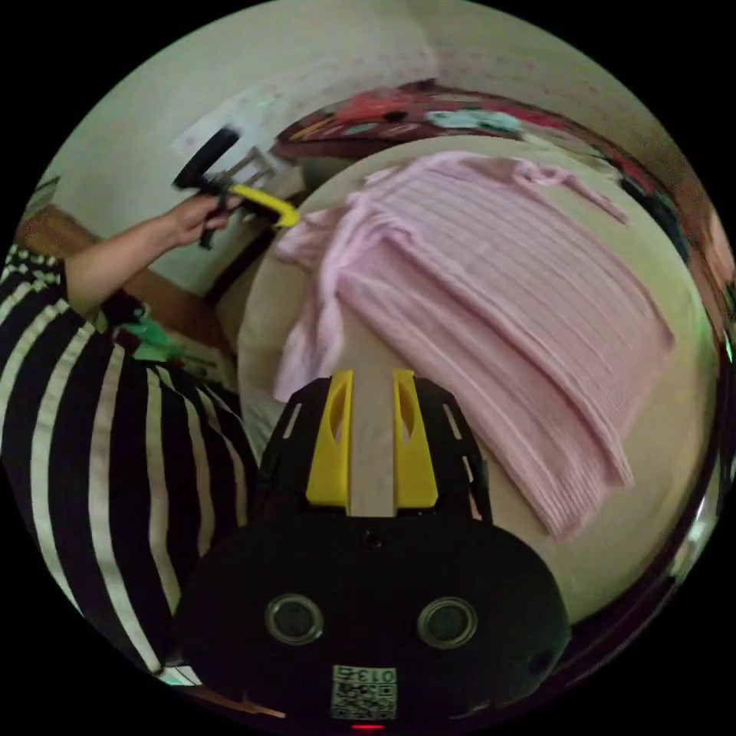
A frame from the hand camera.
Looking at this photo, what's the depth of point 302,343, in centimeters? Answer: 25.8 cm.
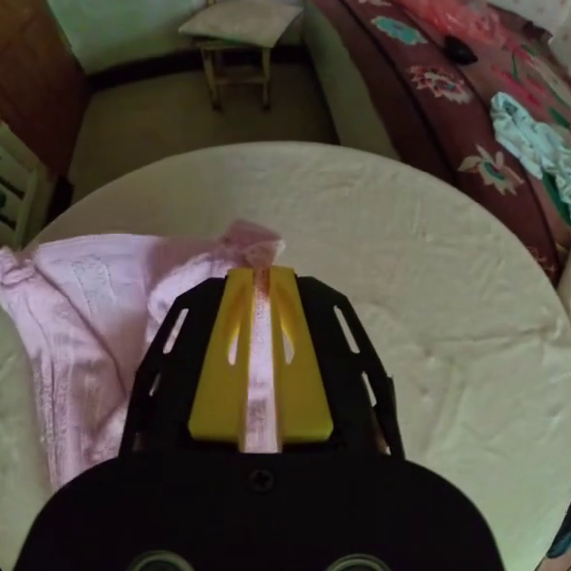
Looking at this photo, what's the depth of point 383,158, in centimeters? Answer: 31.7 cm.
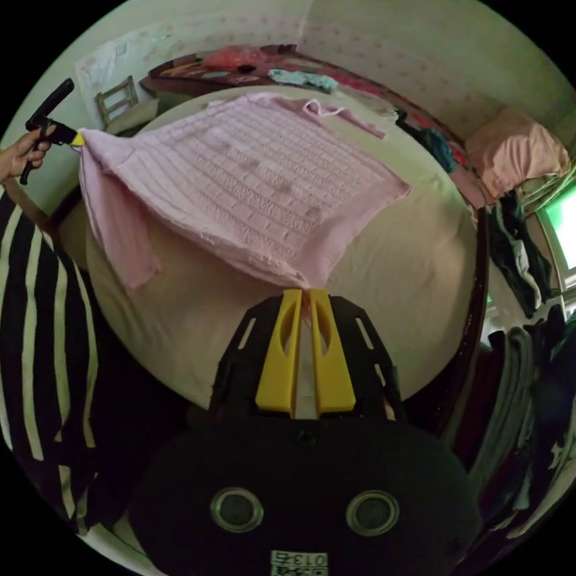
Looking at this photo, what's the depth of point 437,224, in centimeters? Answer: 34.8 cm.
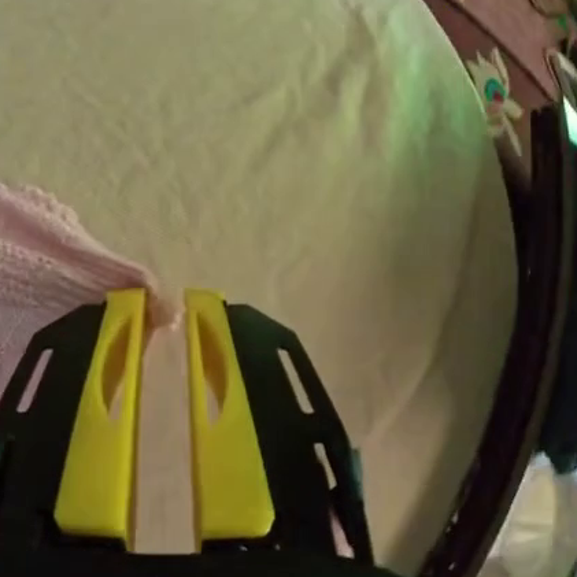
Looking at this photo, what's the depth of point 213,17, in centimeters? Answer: 19.6 cm.
